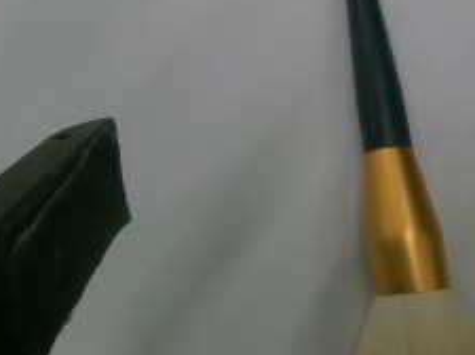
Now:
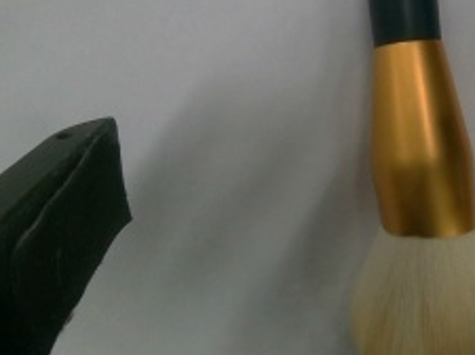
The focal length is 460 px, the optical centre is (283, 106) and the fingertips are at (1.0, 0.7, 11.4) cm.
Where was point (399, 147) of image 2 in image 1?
[384, 225]
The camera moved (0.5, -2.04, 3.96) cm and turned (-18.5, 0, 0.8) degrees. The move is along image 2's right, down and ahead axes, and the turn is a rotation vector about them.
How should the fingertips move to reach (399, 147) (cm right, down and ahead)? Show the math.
Match in image 1: (384, 225)
Lens distortion: small
With the camera's turn undone = (384, 225) rotated by (18.5, 0, -0.8) degrees = (382, 73)
Parallax in y = 73 − 147 = -74 px
Pixels from centre = 73 − 106 = -33 px
Depth = (focal length × move down − pixels from centre × move ahead) ÷ parallax = (460 × (-2.04) − (-33) × 3.96) ÷ (-74) = (-938.4 − (-130.68)) ÷ (-74) = -807.72 ÷ (-74) = 10.9 cm
Right of the camera = (x − centre x) × depth ÷ focal length = (399 − 283) × 10.9 ÷ 460 = 2.7 cm
Down from the camera = (y − centre y) × depth ÷ focal length = (147 − 106) × 10.9 ÷ 460 = 1.0 cm
Offset = (right, down, depth) − fingertips = (2.7, 1.0, 10.9) − (1.0, 0.7, 11.4) = (1.7, 0.3, -0.5) cm
Would the fingertips close on that exact spot? yes
